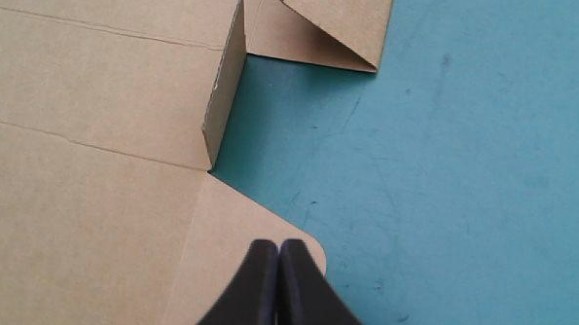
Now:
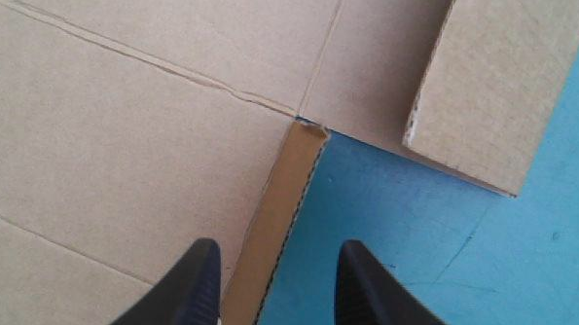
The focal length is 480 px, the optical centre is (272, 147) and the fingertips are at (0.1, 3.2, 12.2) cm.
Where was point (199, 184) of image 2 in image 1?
[192, 99]
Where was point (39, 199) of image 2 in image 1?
[95, 126]
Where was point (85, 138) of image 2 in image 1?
[120, 87]
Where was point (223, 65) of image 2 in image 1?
[200, 34]
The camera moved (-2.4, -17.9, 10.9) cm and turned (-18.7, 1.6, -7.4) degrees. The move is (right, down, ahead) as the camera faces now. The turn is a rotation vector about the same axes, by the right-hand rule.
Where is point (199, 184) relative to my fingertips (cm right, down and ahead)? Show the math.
Same point in image 1: (192, 99)
Lens distortion: small
Corrected for the turn = (192, 99) rotated by (18.7, -1.6, 7.4) degrees = (188, -84)
Shift in y = -84 − 184 = -268 px
Pixels from centre = -84 − 147 = -231 px
Depth = (focal length × move down − pixels from centre × move ahead) ÷ shift = (480 × (-17.9) − (-231) × 10.9) ÷ (-268) = (-8592 − (-2517.9)) ÷ (-268) = -6074.1 ÷ (-268) = 22.7 cm
Right of the camera = (x − centre x) × depth ÷ focal length = (199 − 272) × 22.7 ÷ 480 = -3.5 cm
Down from the camera = (y − centre y) × depth ÷ focal length = (184 − 147) × 22.7 ÷ 480 = 1.7 cm
From the fingertips = (right, down, depth) − fingertips = (-3.5, 1.7, 22.7) − (0.1, 3.2, 12.2) = (-3.6, -1.5, 10.5) cm
Would closing now pinch that exact spot? no
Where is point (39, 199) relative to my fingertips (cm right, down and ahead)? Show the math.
Same point in image 1: (95, 126)
Lens distortion: small
Corrected for the turn = (95, 126) rotated by (18.7, -1.6, 7.4) degrees = (80, -67)
Shift in y = -67 − 199 = -266 px
Pixels from centre = -67 − 147 = -214 px
Depth = (focal length × move down − pixels from centre × move ahead) ÷ shift = (480 × (-17.9) − (-214) × 10.9) ÷ (-266) = (-8592 − (-2332.6)) ÷ (-266) = -6259.4 ÷ (-266) = 23.5 cm
Right of the camera = (x − centre x) × depth ÷ focal length = (39 − 272) × 23.5 ÷ 480 = -11.4 cm
Down from the camera = (y − centre y) × depth ÷ focal length = (199 − 147) × 23.5 ÷ 480 = 2.5 cm
From the fingertips = (right, down, depth) − fingertips = (-11.4, 2.5, 23.5) − (0.1, 3.2, 12.2) = (-11.5, -0.7, 11.3) cm
Would closing now pinch that exact spot? no
